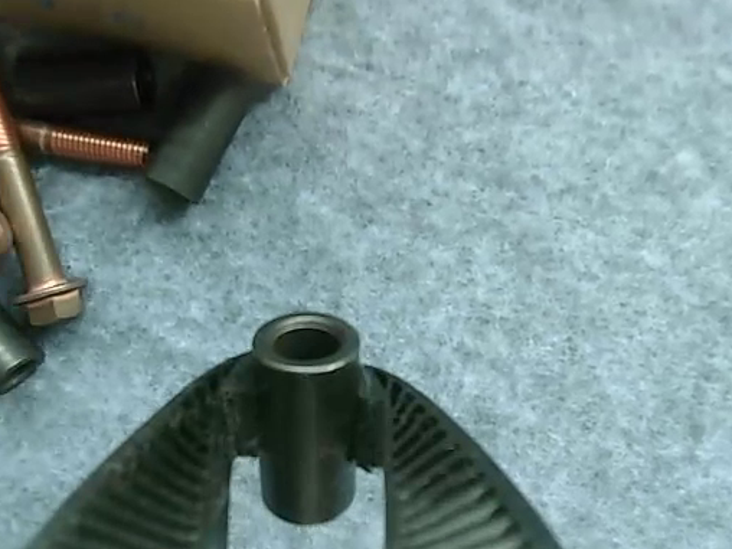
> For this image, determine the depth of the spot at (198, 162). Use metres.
0.174 metres.
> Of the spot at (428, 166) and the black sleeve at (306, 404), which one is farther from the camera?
The spot at (428, 166).
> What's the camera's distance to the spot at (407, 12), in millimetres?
190 millimetres.
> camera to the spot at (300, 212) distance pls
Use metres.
0.186 metres.
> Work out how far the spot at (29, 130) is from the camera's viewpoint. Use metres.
0.177 metres.
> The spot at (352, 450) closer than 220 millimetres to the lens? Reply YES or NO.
YES.
